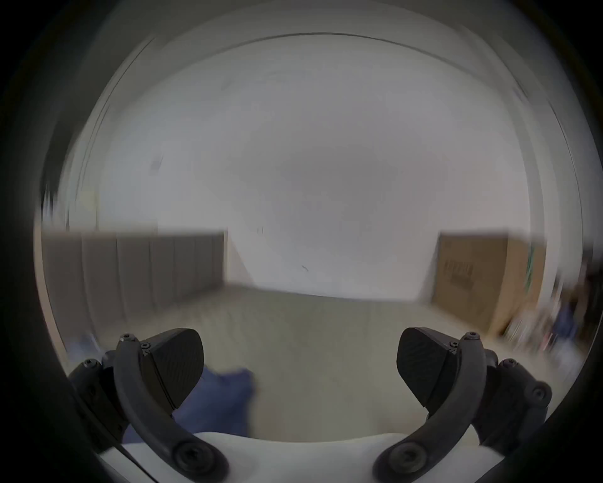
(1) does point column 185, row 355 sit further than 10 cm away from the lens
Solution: nope
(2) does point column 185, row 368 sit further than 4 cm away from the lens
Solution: yep
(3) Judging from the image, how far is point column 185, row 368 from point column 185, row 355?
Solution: 0.6 cm
